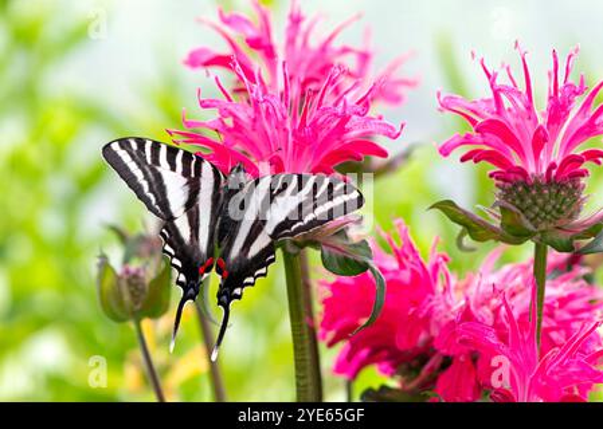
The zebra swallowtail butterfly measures 2.7 in across.
